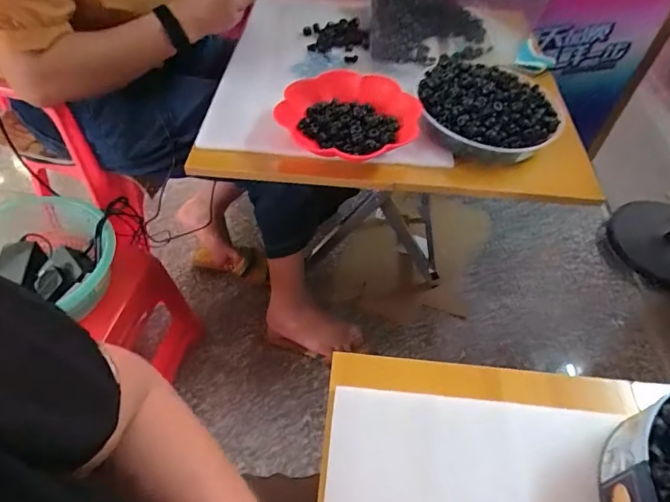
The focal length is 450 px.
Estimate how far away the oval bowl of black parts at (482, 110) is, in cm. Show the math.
Edge pixels: (417, 96), (564, 125)
Physical size ~ 22.8 cm
Size in pixels = sqrt((564 - 417)**2 + (125 - 96)**2) = 150 px
Distance = focal length * physical size / size in pixels = 450 * 22.8 / 150 = 68.4 cm
